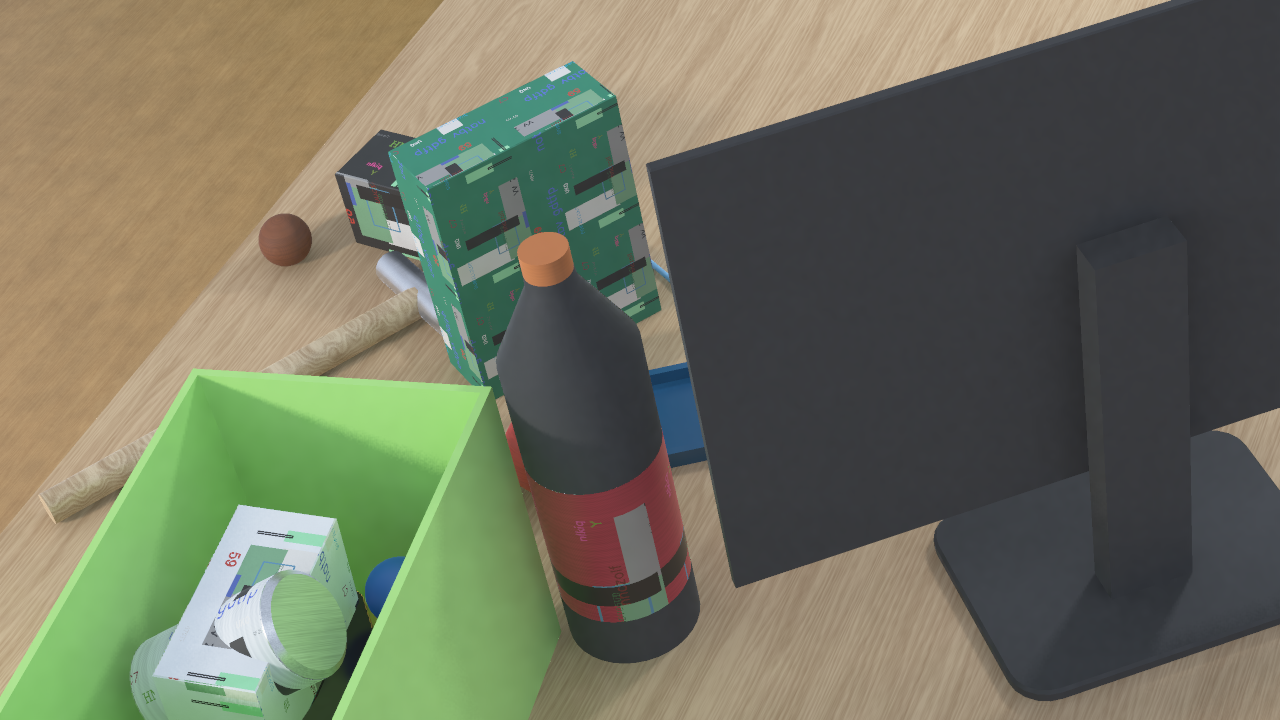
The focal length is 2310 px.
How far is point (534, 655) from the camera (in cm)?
147.7
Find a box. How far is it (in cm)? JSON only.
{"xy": [237, 565], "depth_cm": 134.8}
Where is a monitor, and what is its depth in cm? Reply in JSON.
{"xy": [1008, 335], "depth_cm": 132.5}
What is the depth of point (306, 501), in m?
1.493
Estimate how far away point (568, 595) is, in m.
1.473
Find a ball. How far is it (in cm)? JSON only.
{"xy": [285, 239], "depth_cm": 184.4}
